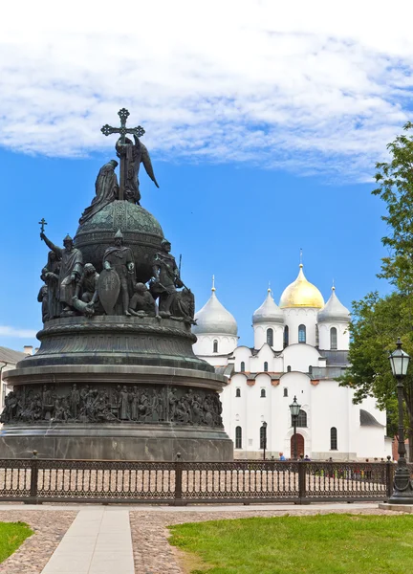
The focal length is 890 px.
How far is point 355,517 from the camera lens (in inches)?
621

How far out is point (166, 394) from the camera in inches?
1049

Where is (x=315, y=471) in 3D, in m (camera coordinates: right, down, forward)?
(2.53, 4.25, 20.45)

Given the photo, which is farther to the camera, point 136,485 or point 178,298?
point 178,298

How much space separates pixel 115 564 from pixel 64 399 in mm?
16858

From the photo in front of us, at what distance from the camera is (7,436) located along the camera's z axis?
2628 cm

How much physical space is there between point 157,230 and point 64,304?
4375mm

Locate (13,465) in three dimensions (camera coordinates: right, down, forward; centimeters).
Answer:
(-396, 367, 1822)

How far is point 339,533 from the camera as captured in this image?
1315 centimetres

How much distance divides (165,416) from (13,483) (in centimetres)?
687

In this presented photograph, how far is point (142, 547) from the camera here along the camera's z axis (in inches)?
457

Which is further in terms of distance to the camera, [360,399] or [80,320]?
[360,399]

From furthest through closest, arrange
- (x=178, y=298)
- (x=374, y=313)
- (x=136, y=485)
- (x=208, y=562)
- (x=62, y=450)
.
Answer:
(x=374, y=313) → (x=178, y=298) → (x=62, y=450) → (x=136, y=485) → (x=208, y=562)

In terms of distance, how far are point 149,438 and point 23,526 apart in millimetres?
12036

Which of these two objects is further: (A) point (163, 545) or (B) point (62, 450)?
(B) point (62, 450)

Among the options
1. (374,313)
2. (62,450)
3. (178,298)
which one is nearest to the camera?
(62,450)

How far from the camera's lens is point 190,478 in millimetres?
20375

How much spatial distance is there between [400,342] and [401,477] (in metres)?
3.04

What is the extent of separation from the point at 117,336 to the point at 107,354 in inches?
40.9

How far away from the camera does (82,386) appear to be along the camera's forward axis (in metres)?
26.3

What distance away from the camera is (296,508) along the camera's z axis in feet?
59.7

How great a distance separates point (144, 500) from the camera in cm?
1784

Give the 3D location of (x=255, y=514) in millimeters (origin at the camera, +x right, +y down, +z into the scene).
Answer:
(929, 4286, 16719)
